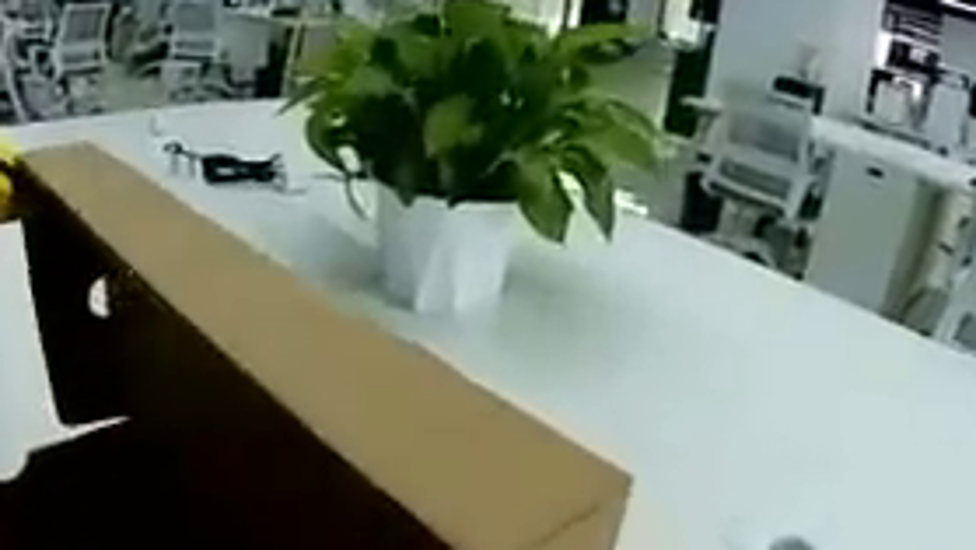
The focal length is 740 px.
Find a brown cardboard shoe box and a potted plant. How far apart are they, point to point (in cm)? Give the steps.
Brown cardboard shoe box: at (334, 439), depth ≈ 13.3 cm
Potted plant: at (456, 106), depth ≈ 60.3 cm
Difference in the image plane ≈ 19.7 cm
Depth difference = 60.3 - 13.3 = 47.0 cm
Distance = sqrt(difference in the image plane^2 + depth difference^2) = sqrt(19.7^2 + 47.0^2) = 51.0 cm
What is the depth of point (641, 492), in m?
0.530
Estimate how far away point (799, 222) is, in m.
3.052
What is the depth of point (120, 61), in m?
5.461
